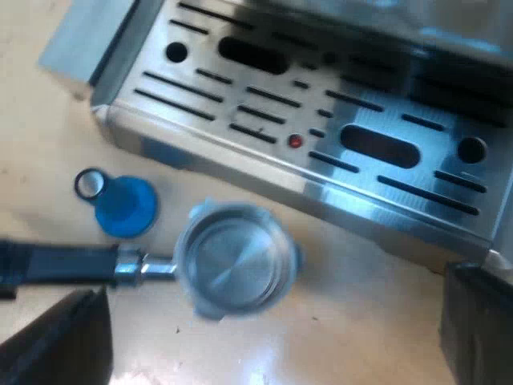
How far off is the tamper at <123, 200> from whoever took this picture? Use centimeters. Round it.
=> 36
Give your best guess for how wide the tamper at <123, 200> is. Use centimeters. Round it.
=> 5
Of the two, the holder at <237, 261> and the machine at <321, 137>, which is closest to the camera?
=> holder
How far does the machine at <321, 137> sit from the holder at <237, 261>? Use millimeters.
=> 113
